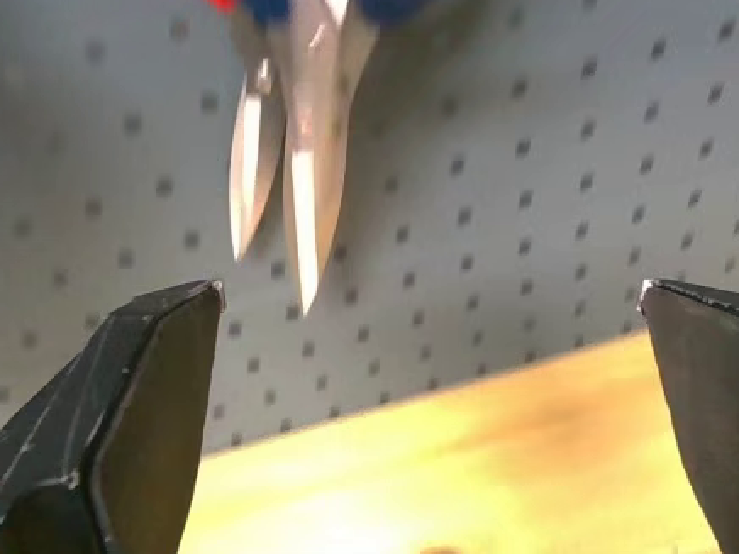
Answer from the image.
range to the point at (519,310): 31 centimeters.
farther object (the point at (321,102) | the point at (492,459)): The point at (492,459).
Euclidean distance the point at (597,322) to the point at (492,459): 8 centimeters.
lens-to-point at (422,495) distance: 30 centimeters.
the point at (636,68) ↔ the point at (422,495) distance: 20 centimeters.
